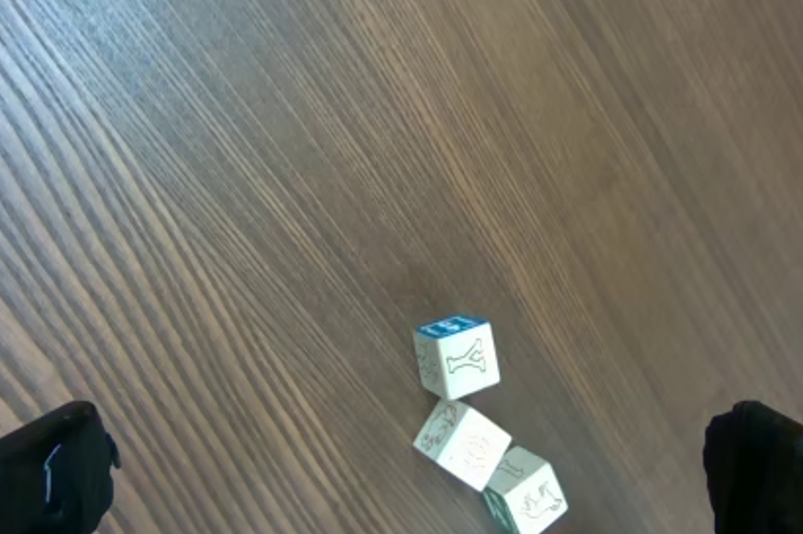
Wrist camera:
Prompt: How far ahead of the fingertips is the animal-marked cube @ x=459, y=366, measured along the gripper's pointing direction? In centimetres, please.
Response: 16.5 cm.

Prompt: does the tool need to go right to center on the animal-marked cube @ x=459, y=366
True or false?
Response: True.

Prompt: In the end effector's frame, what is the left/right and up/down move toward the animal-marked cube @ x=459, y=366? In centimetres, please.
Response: 2.0 cm to the right and 12.5 cm down.

